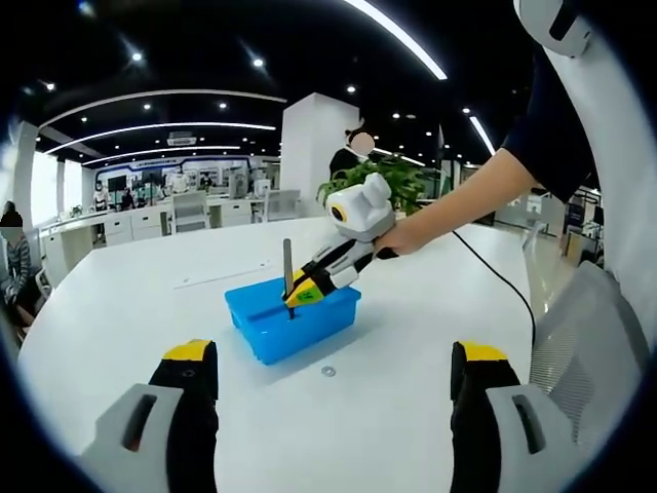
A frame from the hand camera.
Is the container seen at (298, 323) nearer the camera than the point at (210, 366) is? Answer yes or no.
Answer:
no
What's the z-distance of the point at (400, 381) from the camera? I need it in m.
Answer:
about 0.201 m
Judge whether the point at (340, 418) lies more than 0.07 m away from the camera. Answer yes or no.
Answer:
yes
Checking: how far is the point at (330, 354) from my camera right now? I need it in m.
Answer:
about 0.247 m
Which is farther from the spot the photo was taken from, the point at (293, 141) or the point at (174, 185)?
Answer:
the point at (174, 185)
